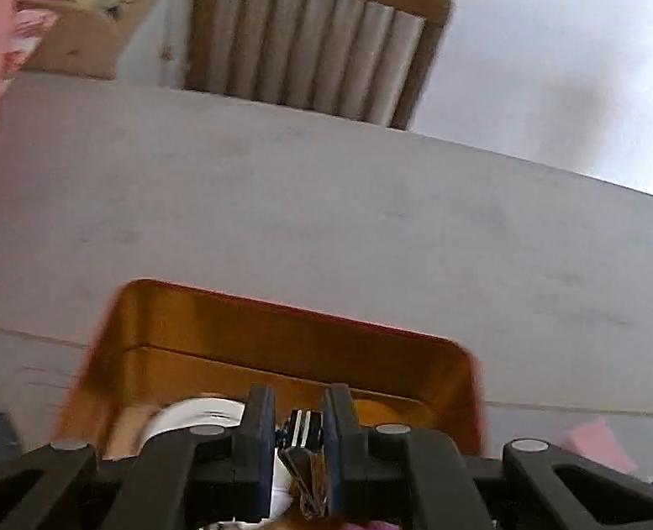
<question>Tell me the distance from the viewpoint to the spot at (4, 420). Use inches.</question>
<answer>Approximately 11.4 in.</answer>
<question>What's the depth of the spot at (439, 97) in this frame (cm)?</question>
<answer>Approximately 124.7 cm.</answer>
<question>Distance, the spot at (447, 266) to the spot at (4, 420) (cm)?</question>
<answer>Approximately 31.8 cm.</answer>
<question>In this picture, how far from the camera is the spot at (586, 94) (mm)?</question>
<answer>Approximately 1238 mm.</answer>
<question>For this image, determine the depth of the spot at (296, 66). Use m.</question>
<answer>Approximately 1.135 m.</answer>
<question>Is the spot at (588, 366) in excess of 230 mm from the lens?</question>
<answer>Yes.</answer>
